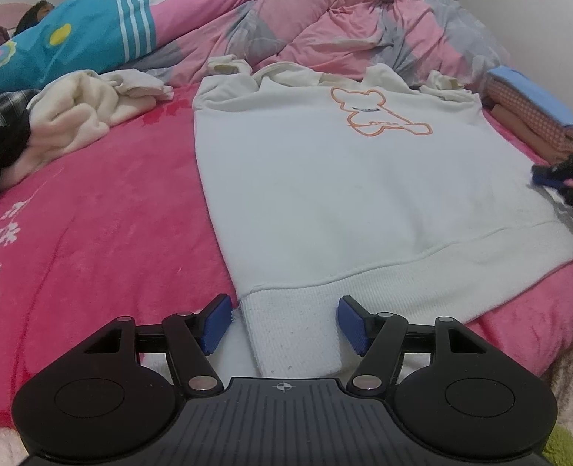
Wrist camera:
How far from the camera would you say the pink bed @ column 98, row 223 is? I need it in centimeters.
=> about 19.7cm
If I'm looking through this camera, how far away is the surface at column 485, row 216? I need it in centimeters.
=> about 21.7cm
Checking: how far is the white sweatshirt @ column 340, row 178 from the pink bed @ column 98, row 223? I need it in centimeters.
=> about 21.8cm
Does the camera see the surface at column 172, row 231 from a shorter distance than the white sweatshirt @ column 340, row 178? (yes/no)
=> yes
please estimate depth for the surface at column 296, row 131
I need it in centimeters.
=> about 31.7cm
Check whether the distance from the camera to the surface at column 306, row 53 exceeds 25cm. (yes/no)
=> yes
Of the surface at column 168, row 116 and the surface at column 440, row 31, which lies nearer to the camera?
=> the surface at column 168, row 116
Need depth of the surface at column 431, row 106 from the camera. I need it in centimeters.
=> about 43.7cm
